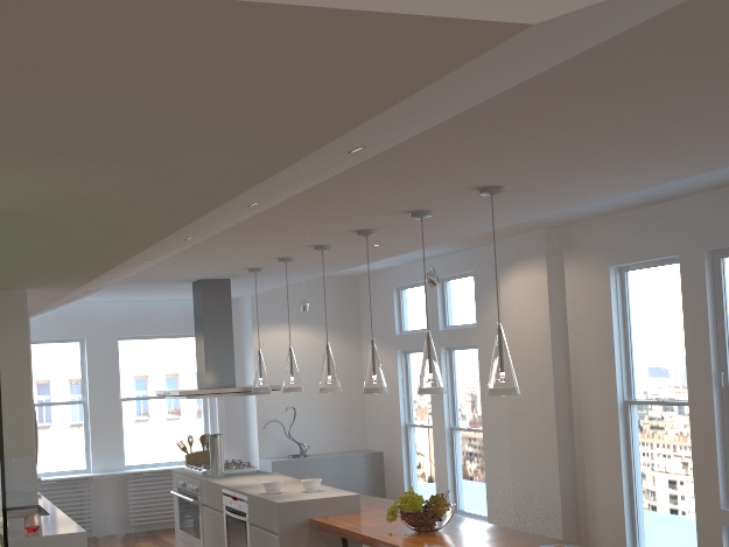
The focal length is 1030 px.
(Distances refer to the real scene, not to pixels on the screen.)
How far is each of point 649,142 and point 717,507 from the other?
138 inches

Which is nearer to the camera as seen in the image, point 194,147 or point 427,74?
point 427,74

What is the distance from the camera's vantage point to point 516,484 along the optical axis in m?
8.69

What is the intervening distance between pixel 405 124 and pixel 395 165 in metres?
1.33

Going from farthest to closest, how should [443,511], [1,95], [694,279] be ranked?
1. [694,279]
2. [443,511]
3. [1,95]

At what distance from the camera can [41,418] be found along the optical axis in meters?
10.9

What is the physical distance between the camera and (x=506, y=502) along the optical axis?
29.7 feet

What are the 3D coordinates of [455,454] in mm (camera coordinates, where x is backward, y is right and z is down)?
(-10028, 883, 1759)

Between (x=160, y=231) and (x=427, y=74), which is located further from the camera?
(x=160, y=231)

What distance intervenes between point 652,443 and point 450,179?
3.61 metres

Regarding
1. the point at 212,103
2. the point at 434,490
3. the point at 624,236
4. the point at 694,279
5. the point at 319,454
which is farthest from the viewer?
the point at 319,454

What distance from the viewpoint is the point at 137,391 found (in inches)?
448

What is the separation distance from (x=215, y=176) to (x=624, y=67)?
3.95ft

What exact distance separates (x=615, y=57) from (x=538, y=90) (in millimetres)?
339

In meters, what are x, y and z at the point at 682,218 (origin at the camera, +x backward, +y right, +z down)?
(-7.06, 2.12, -0.36)

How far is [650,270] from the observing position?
24.7ft

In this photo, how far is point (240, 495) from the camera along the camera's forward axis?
746 cm

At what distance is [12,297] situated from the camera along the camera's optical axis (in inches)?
235

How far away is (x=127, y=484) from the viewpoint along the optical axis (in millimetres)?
11005

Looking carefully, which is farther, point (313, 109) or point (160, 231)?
point (160, 231)

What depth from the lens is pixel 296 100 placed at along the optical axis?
2133 mm

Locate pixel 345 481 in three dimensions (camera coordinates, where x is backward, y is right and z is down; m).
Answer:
(-11.13, -0.20, 2.26)

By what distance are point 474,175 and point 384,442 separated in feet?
23.2
